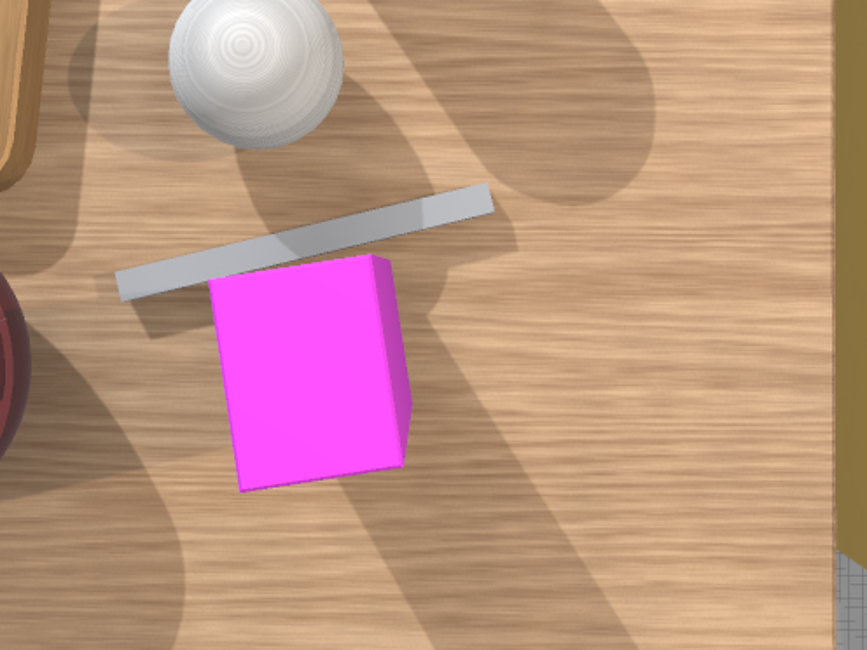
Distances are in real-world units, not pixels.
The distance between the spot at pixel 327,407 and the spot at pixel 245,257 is 12 centimeters.
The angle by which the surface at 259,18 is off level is 21 degrees.
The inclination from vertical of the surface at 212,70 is 65 degrees.
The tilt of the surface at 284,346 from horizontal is 0 degrees.
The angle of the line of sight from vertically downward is 3 degrees.
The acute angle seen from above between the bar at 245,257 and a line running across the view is 14 degrees.
